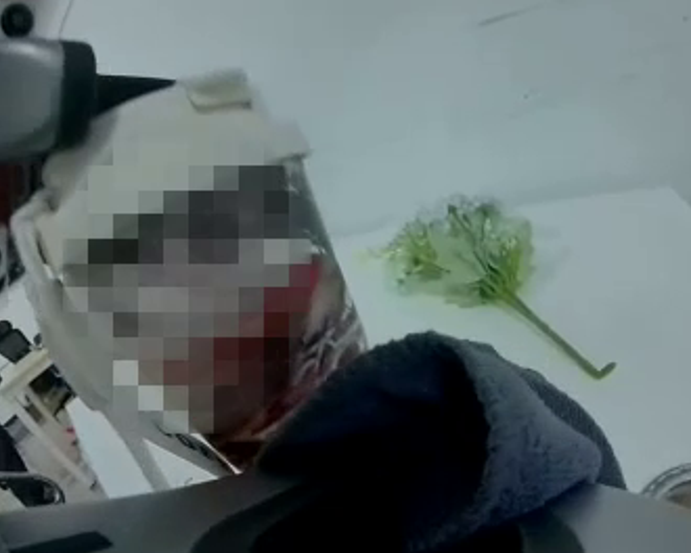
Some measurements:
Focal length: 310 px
Along the viewing direction, how far away is pixel [645, 369]?
Answer: Roughly 0.146 m from the viewpoint.
Report the depth value at pixel [631, 47].
Answer: Estimated at 0.288 m.
Kindly provide the distance between pixel [176, 72] and pixel [505, 99].
Answer: The distance is about 0.899 m.
Please estimate how far pixel [645, 369] lies from pixel [612, 271].
Answer: They're about 0.130 m apart.
Tell me how far it is between pixel [631, 47] and pixel [361, 147].
Answer: My estimate is 0.520 m.
depth from camera for pixel [176, 72]
Answer: About 0.813 m from the camera.
Who's closer to the camera, pixel [612, 271] or pixel [505, 99]?
Answer: Pixel [612, 271], it seems.
